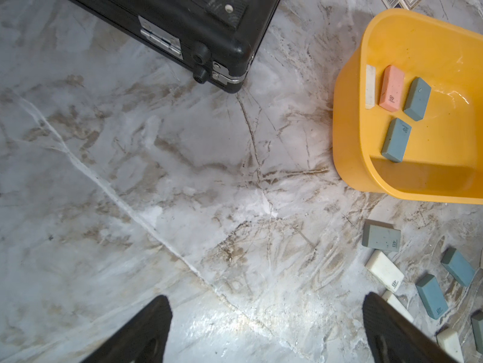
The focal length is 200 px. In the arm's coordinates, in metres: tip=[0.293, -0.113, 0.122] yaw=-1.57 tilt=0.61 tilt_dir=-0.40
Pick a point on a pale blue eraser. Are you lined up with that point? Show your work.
Pale blue eraser: pixel (400, 129)
Where the gripper would land if it went straight down: (237, 252)
Gap right in the image ≈ 0.187 m
Gap up in the image ≈ 0.128 m
Image right, in the arm's axes = (cos(yaw), sin(yaw)) = (cos(-1.57), sin(-1.57)) = (0.001, -1.000)
Image up, in the arm's axes = (-sin(yaw), cos(yaw)) = (1.000, 0.001)
Move = gap right × image right + gap up × image up = 0.187 × (0.001, -1.000) + 0.128 × (1.000, 0.001) = (0.128, -0.187) m
New position = tip + move = (0.293, -0.113) + (0.128, -0.187) = (0.421, -0.300) m
Length of the move = √(0.128² + (-0.187)²) = 0.227 m
Lined up (within 0.02 m)? 0.227 ≥ 0.02, so no
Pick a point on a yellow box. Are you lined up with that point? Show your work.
Yellow box: pixel (474, 159)
Where the gripper would land if it went straight down: (237, 252)
Gap right in the image ≈ 0.317 m
Gap up in the image ≈ 0.103 m
Image right, in the arm's axes = (cos(yaw), sin(yaw)) = (cos(-1.57), sin(-1.57)) = (0.001, -1.000)
Image up, in the arm's axes = (-sin(yaw), cos(yaw)) = (1.000, 0.001)
Move = gap right × image right + gap up × image up = 0.317 × (0.001, -1.000) + 0.103 × (1.000, 0.001) = (0.103, -0.317) m
New position = tip + move = (0.293, -0.113) + (0.103, -0.317) = (0.396, -0.430) m
Length of the move = √(0.103² + (-0.317)²) = 0.333 m
Lined up (within 0.02 m)? 0.333 ≥ 0.02, so no
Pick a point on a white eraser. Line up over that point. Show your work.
White eraser: pixel (379, 265)
Where the gripper would land if it went straight down: (237, 252)
Gap right in the image ≈ 0.160 m
Gap up in the image ≈ -0.019 m
Image right, in the arm's axes = (cos(yaw), sin(yaw)) = (cos(-1.57), sin(-1.57)) = (0.001, -1.000)
Image up, in the arm's axes = (-sin(yaw), cos(yaw)) = (1.000, 0.001)
Move = gap right × image right + gap up × image up = 0.160 × (0.001, -1.000) + (-0.019) × (1.000, 0.001) = (-0.019, -0.160) m
New position = tip + move = (0.293, -0.113) + (-0.019, -0.160) = (0.274, -0.273) m
Length of the move = √((-0.019)² + (-0.160)²) = 0.161 m
Lined up before moving (within 0.02 m)? 0.161 ≥ 0.02, so no
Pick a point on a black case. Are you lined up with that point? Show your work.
Black case: pixel (208, 34)
Where the gripper would land if it went straight down: (237, 252)
Gap right in the image ≈ -0.031 m
Gap up in the image ≈ 0.158 m
Image right, in the arm's axes = (cos(yaw), sin(yaw)) = (cos(-1.57), sin(-1.57)) = (0.001, -1.000)
Image up, in the arm's axes = (-sin(yaw), cos(yaw)) = (1.000, 0.001)
Move = gap right × image right + gap up × image up = -0.031 × (0.001, -1.000) + 0.158 × (1.000, 0.001) = (0.158, 0.031) m
New position = tip + move = (0.293, -0.113) + (0.158, 0.031) = (0.451, -0.082) m
Length of the move = √(0.158² + 0.031²) = 0.161 m
Lined up (within 0.02 m)? 0.161 ≥ 0.02, so no
